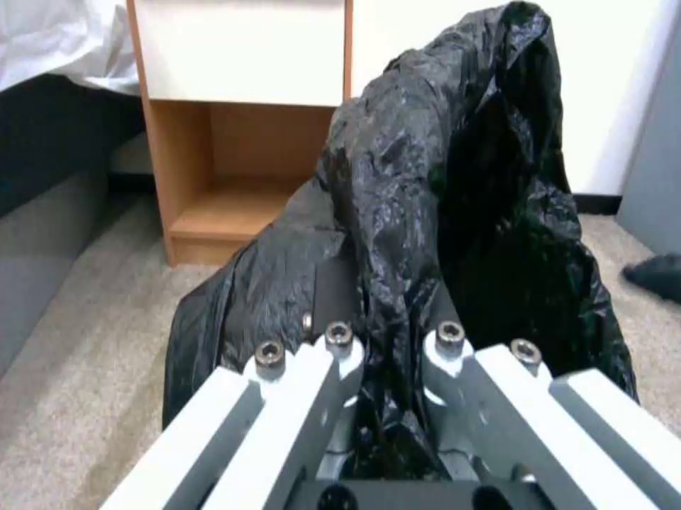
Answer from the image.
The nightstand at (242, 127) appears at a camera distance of 95 centimeters.
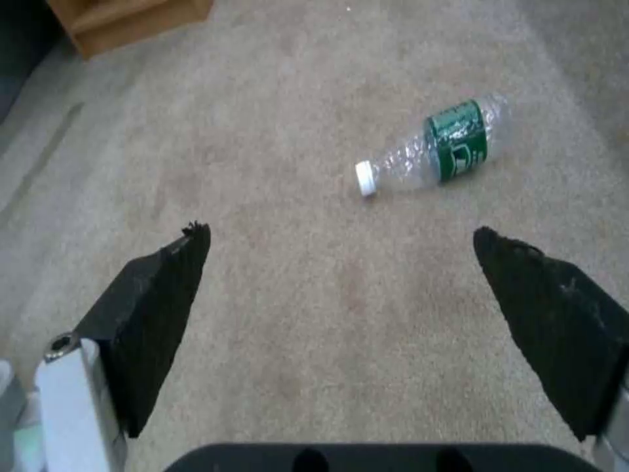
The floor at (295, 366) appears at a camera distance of 32 centimeters.
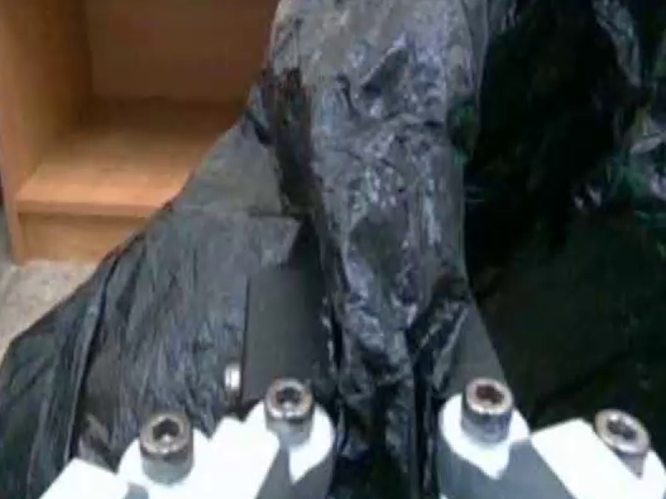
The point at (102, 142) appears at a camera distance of 84 centimeters.
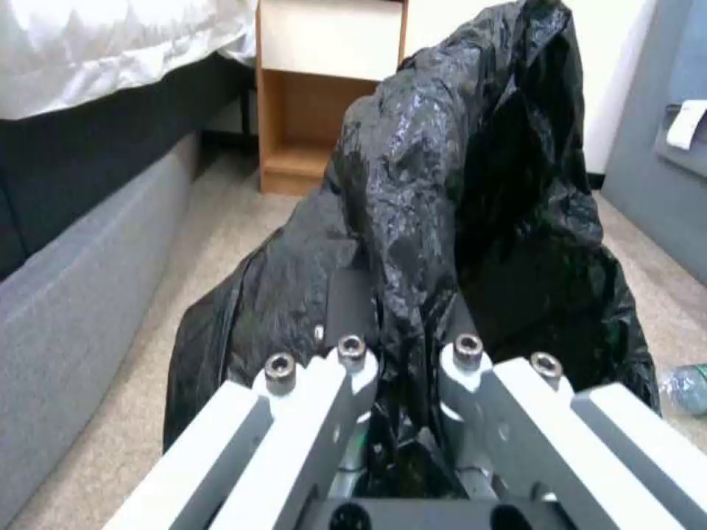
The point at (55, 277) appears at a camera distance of 41 centimeters.
